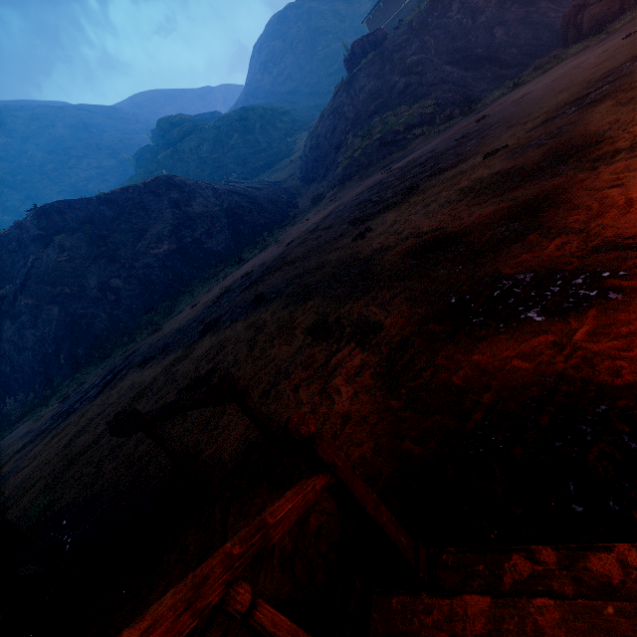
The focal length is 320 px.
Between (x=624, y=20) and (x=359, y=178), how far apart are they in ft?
43.6

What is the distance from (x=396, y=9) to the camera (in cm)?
3862

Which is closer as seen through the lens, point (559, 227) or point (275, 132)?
point (559, 227)

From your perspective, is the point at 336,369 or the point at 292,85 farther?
the point at 292,85

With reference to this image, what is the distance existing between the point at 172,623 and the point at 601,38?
21.2 metres

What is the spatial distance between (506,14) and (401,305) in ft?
102

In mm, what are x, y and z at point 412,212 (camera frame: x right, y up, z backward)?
(2204, 2484, -7465)

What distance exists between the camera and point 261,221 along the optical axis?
2711cm

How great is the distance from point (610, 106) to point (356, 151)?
2032 centimetres

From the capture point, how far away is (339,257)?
7809 mm

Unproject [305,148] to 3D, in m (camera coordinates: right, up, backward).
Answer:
(-1.61, 20.28, -38.06)

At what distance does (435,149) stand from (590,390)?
15.0 metres

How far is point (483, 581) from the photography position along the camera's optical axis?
52.6 inches

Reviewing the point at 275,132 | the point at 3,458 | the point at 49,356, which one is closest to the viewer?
the point at 3,458

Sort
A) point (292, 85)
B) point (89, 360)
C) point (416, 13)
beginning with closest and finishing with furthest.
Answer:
1. point (89, 360)
2. point (416, 13)
3. point (292, 85)

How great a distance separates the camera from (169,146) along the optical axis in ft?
202

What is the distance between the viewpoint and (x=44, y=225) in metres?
27.8

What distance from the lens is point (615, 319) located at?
7.08ft

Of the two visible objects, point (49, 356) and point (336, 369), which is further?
point (49, 356)

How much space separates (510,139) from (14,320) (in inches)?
1266

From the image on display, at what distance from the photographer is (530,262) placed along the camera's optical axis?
3.23m

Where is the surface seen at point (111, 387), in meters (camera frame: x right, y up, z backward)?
(-6.88, -2.31, -10.62)

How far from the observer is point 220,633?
6.24 ft
